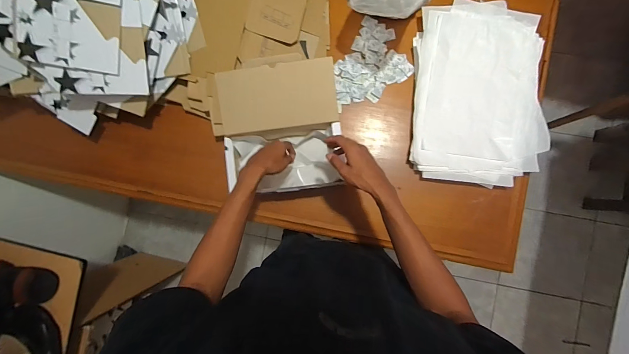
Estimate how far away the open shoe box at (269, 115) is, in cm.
70.9
